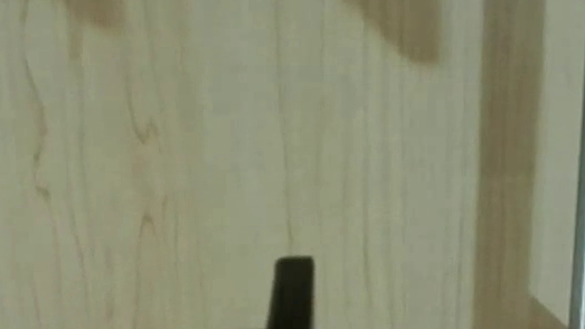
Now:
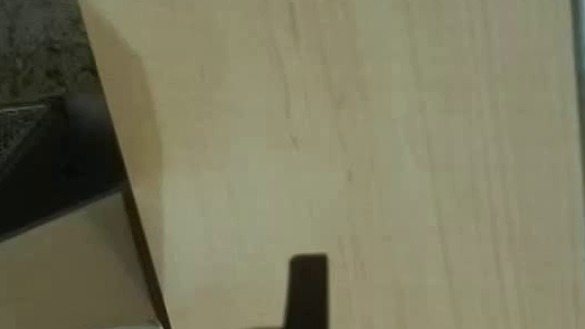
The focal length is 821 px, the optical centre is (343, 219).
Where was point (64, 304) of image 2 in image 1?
out of view
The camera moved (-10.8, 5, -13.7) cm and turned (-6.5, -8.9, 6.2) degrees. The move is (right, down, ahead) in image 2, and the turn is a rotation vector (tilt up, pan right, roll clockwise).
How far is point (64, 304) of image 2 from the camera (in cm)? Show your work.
Same point in image 1: out of view, so can't triangulate
Estimated depth: about 45.8 cm
